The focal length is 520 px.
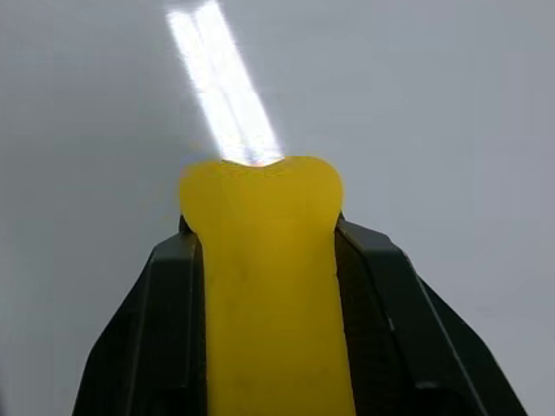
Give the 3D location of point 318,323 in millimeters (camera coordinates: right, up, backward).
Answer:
(6, -18, -82)

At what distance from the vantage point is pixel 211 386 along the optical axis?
75mm

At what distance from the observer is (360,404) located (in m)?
0.074

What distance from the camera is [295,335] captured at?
3.16 inches

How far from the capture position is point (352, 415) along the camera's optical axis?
0.248 ft

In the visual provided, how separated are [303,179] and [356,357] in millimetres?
33

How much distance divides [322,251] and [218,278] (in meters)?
0.018

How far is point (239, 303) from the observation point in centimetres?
8.2

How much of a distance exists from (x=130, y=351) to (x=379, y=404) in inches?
1.27

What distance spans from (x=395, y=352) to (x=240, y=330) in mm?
25

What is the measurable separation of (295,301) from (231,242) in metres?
0.014

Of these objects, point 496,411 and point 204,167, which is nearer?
point 496,411

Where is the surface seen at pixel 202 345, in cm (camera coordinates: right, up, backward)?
(-1.0, -1.8, -6.9)

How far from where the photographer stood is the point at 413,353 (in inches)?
2.55

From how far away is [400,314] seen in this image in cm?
6.9

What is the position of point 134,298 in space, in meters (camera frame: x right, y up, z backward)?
(-0.021, -0.013, -0.073)

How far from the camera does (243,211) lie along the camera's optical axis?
0.090 metres

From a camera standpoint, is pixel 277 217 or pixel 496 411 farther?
pixel 277 217

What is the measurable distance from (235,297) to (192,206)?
0.018 metres

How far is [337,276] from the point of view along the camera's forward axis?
3.41 inches
